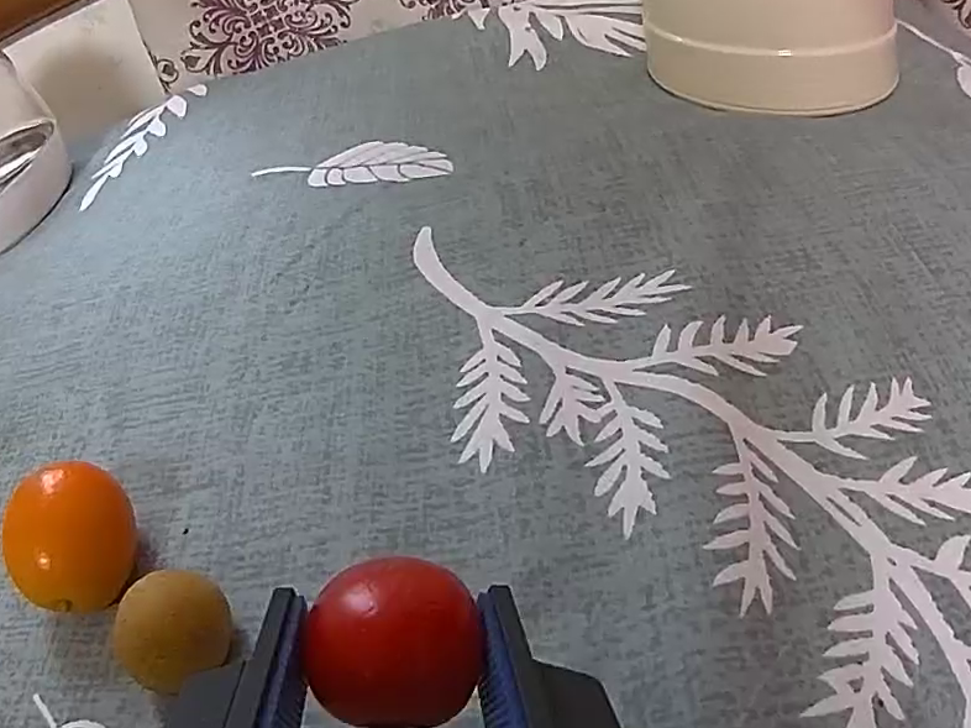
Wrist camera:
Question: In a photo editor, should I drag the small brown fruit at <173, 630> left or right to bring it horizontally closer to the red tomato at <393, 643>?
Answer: Right.

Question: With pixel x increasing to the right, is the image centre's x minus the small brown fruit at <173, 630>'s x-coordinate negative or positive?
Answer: Positive.

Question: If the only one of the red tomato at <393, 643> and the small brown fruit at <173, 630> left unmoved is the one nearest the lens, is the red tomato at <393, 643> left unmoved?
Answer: Yes.

